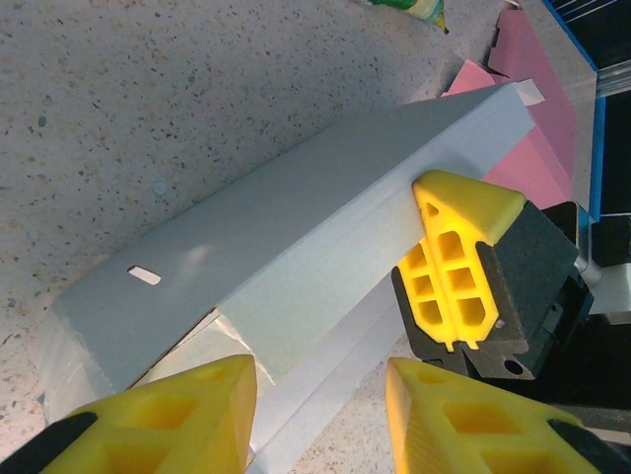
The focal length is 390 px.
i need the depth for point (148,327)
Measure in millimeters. Somewhere near 110 mm.
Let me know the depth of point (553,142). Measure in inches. Estimated at 19.1 in.
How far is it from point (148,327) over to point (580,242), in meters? Looks like 0.193 m.
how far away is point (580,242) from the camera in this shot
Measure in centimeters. I'd say 18.4 cm.
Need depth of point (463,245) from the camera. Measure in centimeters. Maybe 13.2 cm.
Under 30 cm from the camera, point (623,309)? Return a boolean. true
